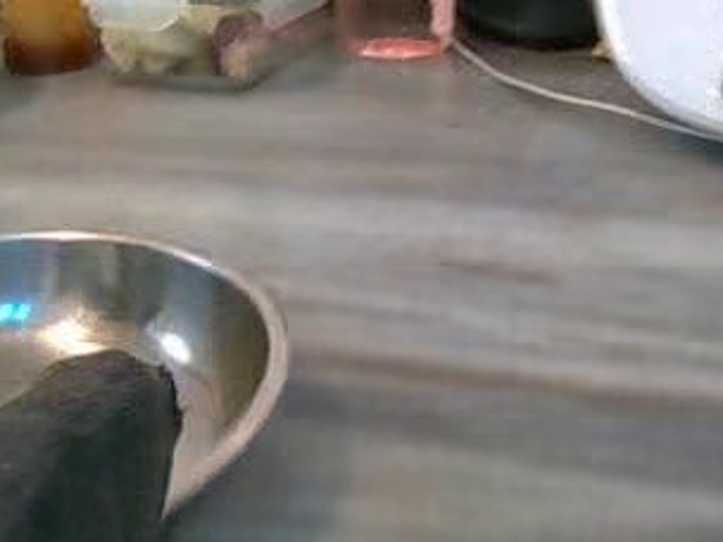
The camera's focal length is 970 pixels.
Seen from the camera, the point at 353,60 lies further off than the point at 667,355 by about 31.3 centimeters.
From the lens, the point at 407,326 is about 30.4 centimeters away.
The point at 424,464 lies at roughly 24.0 centimeters from the camera.
